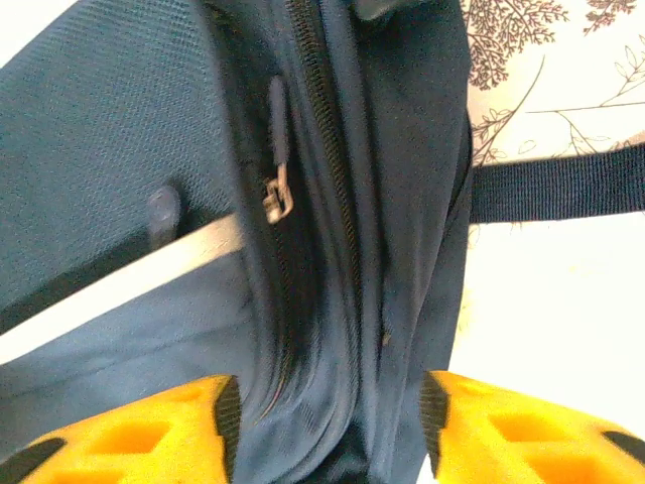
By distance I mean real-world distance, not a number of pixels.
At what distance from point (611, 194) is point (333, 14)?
11.8cm

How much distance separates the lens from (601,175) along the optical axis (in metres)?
0.145

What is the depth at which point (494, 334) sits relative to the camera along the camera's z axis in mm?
166

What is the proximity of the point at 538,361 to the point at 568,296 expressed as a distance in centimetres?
2.9

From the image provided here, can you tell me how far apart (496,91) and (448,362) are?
11.7 cm

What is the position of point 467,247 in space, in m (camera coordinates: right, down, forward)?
(0.060, 0.002, 0.167)

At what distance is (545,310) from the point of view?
156 millimetres

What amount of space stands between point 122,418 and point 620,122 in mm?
177

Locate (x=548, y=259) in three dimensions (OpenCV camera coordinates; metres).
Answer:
(0.088, 0.007, 0.155)

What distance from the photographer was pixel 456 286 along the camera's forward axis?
167mm

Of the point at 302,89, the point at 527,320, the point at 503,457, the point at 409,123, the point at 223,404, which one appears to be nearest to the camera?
the point at 503,457

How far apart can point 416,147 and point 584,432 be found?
0.100 meters

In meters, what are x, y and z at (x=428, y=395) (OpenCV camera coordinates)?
(0.023, 0.035, 0.088)

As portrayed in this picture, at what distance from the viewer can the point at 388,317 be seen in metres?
0.139

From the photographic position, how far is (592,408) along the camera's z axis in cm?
15.0

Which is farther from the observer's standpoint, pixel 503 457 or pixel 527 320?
pixel 527 320

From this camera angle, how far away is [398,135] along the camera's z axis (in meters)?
0.136

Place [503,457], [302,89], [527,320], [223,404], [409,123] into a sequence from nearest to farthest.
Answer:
[503,457], [223,404], [302,89], [409,123], [527,320]

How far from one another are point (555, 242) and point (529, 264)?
0.013 m

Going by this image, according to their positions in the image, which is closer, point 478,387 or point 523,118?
point 478,387

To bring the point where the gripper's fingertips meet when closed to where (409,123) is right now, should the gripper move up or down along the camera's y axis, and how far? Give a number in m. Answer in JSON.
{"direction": "up", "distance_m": 0.077}

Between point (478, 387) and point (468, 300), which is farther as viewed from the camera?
point (468, 300)

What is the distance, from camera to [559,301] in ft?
0.504

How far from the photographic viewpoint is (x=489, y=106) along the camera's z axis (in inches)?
6.38

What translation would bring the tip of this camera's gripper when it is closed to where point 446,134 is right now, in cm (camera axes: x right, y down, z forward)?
(4.4, -7.6, 5.3)

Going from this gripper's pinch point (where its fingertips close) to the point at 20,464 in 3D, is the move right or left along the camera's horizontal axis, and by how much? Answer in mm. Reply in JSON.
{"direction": "left", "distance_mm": 46}

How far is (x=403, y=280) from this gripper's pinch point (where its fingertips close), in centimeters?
5.6
